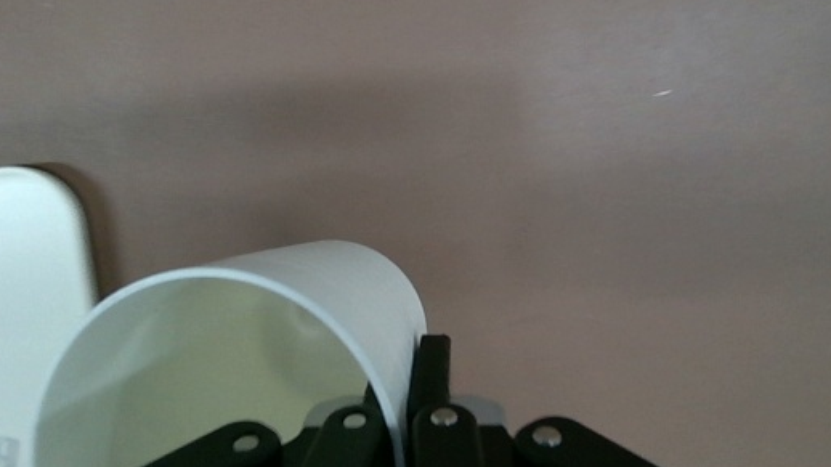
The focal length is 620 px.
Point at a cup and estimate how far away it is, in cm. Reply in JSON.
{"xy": [263, 336], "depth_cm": 19.6}
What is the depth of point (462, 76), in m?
0.316
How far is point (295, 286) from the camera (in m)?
0.119
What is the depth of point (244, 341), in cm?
19.0
